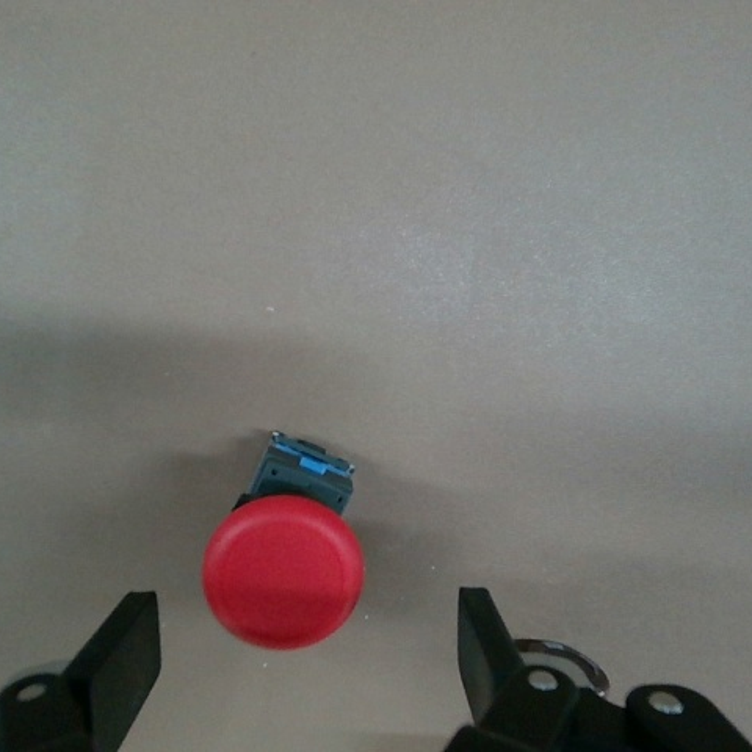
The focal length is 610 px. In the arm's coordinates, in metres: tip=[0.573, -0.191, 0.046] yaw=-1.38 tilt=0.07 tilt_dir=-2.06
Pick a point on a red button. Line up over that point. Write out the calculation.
Red button: at (282, 574)
Going straight down, the gripper lands at: (309, 612)
Offset right in the picture ≈ -0.007 m
Offset up in the picture ≈ 0.013 m
Picture right, in the arm's axes = (cos(yaw), sin(yaw)) = (cos(-1.38), sin(-1.38)) = (0.190, -0.982)
Picture up, in the arm's axes = (-sin(yaw), cos(yaw)) = (0.982, 0.190)
Move = offset right × picture right + offset up × picture up = -0.007 × (0.190, -0.982) + 0.013 × (0.982, 0.190) = (0.011, 0.009) m
Target = tip + move = (0.573, -0.191) + (0.011, 0.009) = (0.584, -0.182) m
Distance to move = √(0.011² + 0.009²) = 0.014 m
Lined up before the move (within 0.02 m)? 0.014 < 0.02, so yes
